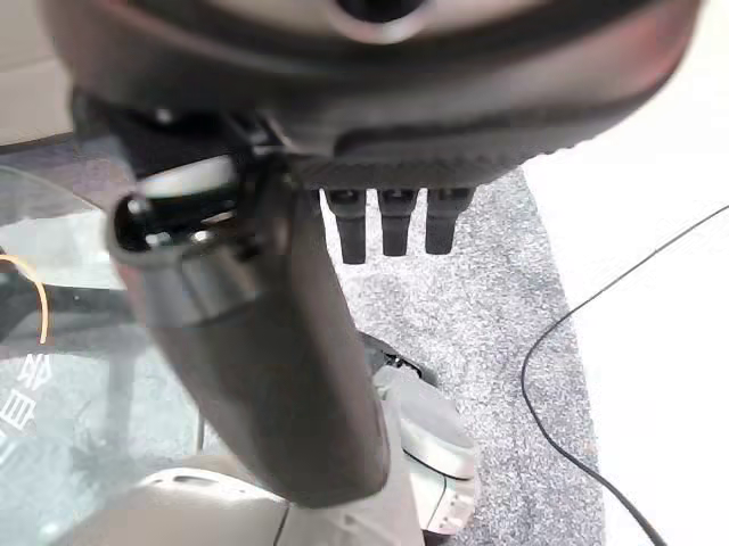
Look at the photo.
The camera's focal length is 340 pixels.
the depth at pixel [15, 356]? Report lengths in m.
It's about 0.261 meters away.

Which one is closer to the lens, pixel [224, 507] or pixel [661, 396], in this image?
Pretty sure it's pixel [224, 507].

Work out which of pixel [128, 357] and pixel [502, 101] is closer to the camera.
Pixel [502, 101] is nearer the lens.

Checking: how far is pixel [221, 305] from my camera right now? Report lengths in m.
It's about 0.061 meters away.

